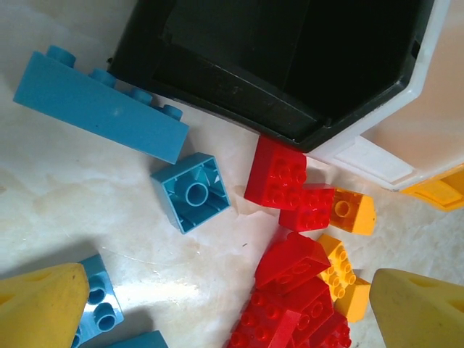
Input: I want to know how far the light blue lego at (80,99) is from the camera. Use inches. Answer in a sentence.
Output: From the lens, the light blue lego at (80,99) is about 4.1 inches away.
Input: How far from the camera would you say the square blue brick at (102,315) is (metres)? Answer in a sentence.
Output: Relative to the camera, the square blue brick at (102,315) sits at a depth of 0.134 metres.
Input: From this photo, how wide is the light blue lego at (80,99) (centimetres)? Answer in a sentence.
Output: For the light blue lego at (80,99), the width is 2.4 centimetres.
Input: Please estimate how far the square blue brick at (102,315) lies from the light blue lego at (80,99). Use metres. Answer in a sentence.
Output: The 3D distance between the square blue brick at (102,315) and the light blue lego at (80,99) comes to 0.099 metres.
